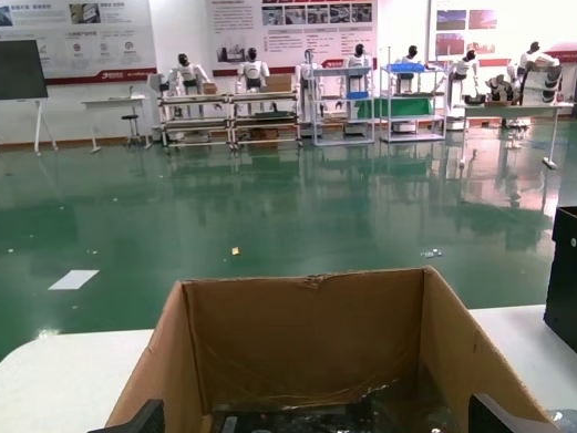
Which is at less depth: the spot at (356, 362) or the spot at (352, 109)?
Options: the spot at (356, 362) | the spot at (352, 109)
the spot at (356, 362)
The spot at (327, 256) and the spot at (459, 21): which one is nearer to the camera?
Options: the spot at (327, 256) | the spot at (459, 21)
the spot at (327, 256)
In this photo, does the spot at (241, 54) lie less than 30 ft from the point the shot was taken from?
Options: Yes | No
Yes
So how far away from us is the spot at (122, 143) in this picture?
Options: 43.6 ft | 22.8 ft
22.8 ft
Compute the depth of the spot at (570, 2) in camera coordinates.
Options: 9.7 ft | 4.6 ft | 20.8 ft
20.8 ft
